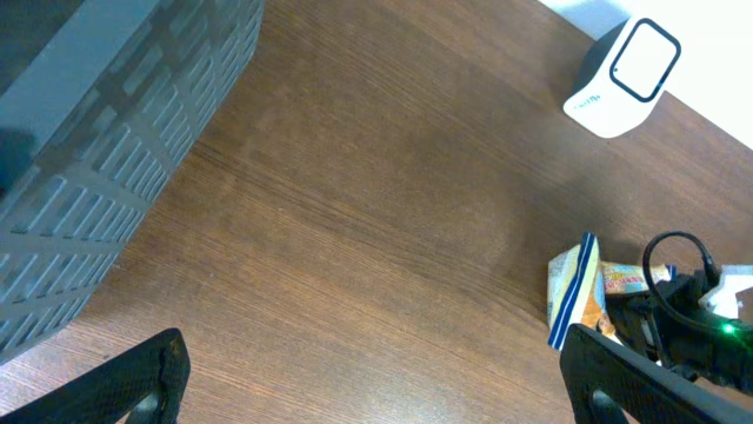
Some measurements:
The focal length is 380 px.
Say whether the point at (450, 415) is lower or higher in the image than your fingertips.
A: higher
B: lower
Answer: B
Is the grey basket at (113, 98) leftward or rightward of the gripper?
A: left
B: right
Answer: A
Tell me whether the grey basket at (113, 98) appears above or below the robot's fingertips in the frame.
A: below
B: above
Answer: B
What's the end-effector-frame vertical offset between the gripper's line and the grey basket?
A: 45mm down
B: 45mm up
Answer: B
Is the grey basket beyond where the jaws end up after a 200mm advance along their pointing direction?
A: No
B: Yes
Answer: A
